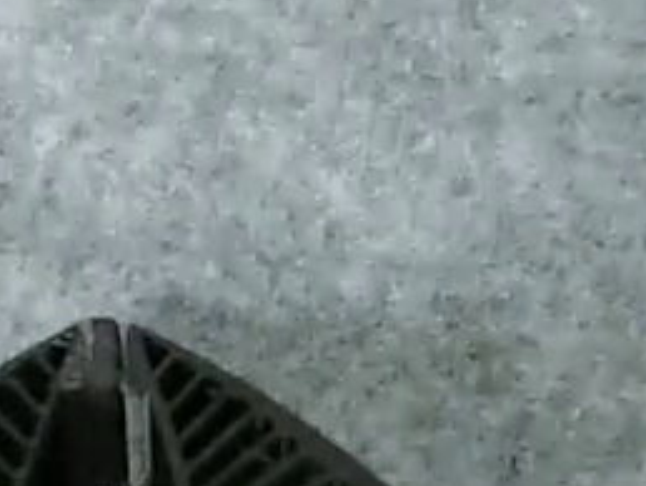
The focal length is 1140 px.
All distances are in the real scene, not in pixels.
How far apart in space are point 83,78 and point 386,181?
36mm

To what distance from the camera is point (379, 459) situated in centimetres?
13.0

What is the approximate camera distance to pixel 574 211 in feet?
0.429

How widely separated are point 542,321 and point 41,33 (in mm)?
64

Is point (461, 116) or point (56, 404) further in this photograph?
point (461, 116)

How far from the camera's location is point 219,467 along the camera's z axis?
4.08 inches

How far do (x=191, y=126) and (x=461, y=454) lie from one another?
4.7 centimetres

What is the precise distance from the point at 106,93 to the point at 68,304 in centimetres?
2.4

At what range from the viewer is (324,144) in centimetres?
12.9

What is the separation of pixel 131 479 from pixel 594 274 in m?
0.055

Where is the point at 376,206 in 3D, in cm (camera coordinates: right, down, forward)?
(0.6, -0.4, 12.9)

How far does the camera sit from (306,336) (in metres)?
0.129

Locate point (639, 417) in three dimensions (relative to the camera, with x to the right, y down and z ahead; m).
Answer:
(0.034, 0.019, 0.132)

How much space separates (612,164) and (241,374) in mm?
47

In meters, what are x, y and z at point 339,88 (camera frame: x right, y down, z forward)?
(0.002, -0.017, 0.129)

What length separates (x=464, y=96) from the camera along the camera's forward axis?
0.130 metres

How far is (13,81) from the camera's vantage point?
126 mm

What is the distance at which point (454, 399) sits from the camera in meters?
0.130

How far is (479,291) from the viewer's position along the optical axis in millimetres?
130
